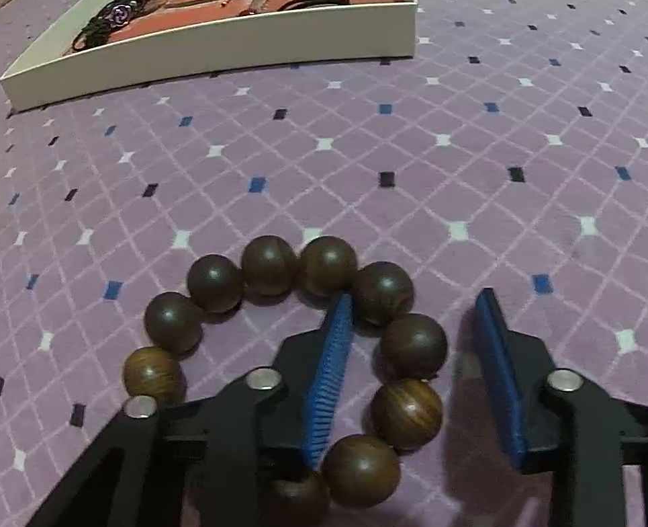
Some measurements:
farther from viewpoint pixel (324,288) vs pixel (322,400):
pixel (324,288)
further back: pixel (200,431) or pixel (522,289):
pixel (522,289)
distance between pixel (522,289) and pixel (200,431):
10.6 centimetres
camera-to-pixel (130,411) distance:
7.6 centimetres
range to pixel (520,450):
6.4 centimetres
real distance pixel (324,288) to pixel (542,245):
7.8 centimetres
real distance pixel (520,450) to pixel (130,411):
7.5 centimetres
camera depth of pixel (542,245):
13.4 centimetres
